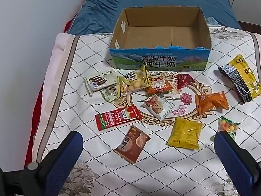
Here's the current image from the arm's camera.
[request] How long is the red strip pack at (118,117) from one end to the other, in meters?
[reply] It measures roughly 0.129 m.
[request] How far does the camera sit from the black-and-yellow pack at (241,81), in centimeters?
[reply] The depth is 49.1 cm.
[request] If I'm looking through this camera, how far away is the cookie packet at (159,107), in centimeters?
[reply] About 46.4 cm.
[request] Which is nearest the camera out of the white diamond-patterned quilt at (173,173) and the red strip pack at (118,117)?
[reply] The nearer one is the white diamond-patterned quilt.
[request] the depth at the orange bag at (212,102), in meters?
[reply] I'd say 0.479 m.
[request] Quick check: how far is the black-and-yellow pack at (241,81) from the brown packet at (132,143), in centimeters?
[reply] It's about 41.1 cm.
